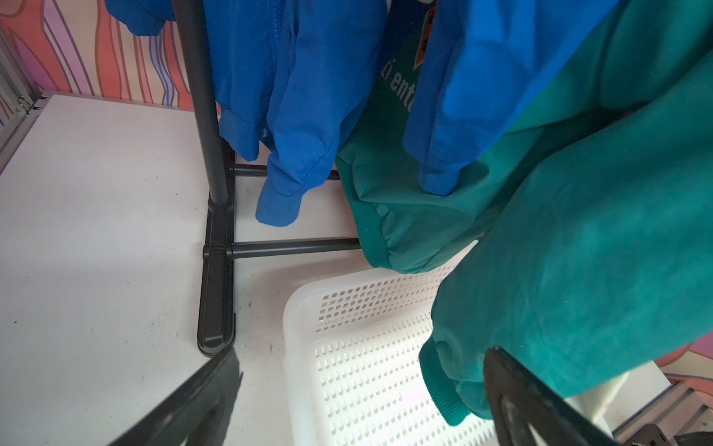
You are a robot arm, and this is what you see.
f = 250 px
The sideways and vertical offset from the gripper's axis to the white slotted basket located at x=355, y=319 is 0.3 centimetres left and 19.1 centimetres down.
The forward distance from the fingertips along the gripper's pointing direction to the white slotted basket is 19.4 centimetres.
